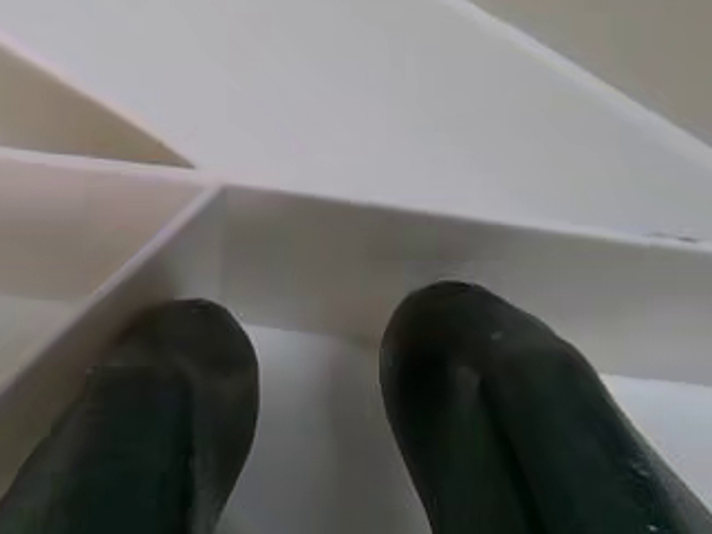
distance camera the surface at (616, 327)
111 millimetres
Checking: how far is the surface at (655, 252) from my camera right now?
102 millimetres
For this image, determine the depth of the surface at (219, 513).
74 millimetres
What depth does the camera see the surface at (561, 122) at?
137 millimetres
In this picture, how far from the camera is the surface at (380, 226)?
99 millimetres
Which one's further back, the surface at (638, 477) or the surface at (18, 69)?
the surface at (18, 69)
